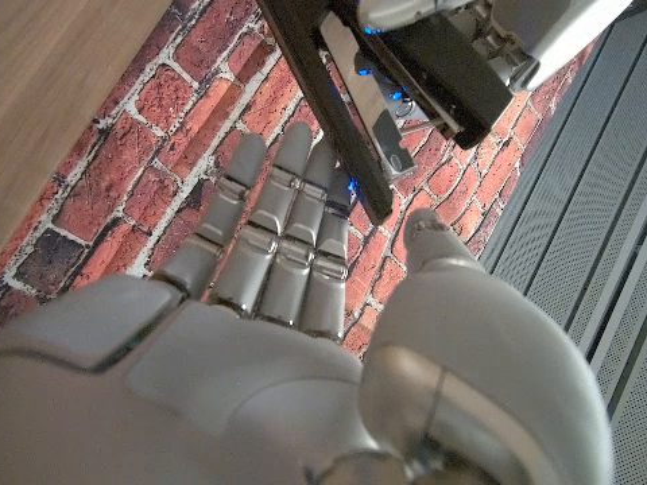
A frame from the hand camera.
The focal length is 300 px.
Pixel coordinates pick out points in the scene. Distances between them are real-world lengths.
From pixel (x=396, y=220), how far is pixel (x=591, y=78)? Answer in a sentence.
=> The segment joining pixel (x=396, y=220) and pixel (x=591, y=78) has a length of 167.6 cm.
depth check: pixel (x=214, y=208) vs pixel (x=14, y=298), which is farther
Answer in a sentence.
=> Of pixel (x=214, y=208) and pixel (x=14, y=298), the one with the larger depth is pixel (x=14, y=298).
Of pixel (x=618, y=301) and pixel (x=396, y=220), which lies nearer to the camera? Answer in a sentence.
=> Comparing pixel (x=618, y=301) with pixel (x=396, y=220), the nearer to the camera is pixel (x=396, y=220).
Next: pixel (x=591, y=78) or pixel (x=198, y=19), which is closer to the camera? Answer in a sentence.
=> Of pixel (x=591, y=78) and pixel (x=198, y=19), nearest the camera position is pixel (x=198, y=19).
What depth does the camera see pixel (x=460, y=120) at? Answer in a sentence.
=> Pixel (x=460, y=120) has a depth from the camera of 15.8 cm.
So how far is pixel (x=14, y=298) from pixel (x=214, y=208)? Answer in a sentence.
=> Taking depth into account, pixel (x=14, y=298) and pixel (x=214, y=208) are 49.6 cm apart.
